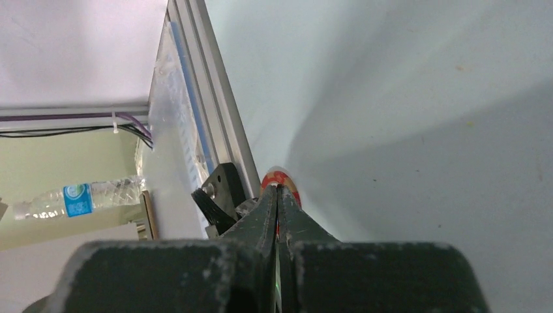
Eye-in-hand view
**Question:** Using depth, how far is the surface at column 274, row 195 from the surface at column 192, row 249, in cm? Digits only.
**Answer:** 8.9

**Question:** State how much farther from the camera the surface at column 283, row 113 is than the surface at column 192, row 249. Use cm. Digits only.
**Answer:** 12.5

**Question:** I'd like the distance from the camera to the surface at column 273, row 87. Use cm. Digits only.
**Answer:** 16.4

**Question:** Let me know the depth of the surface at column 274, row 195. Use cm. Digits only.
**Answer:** 12.2

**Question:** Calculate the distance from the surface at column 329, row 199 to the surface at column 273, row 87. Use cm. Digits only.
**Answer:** 7.3

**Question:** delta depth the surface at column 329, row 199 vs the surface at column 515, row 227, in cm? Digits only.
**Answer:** 6.0

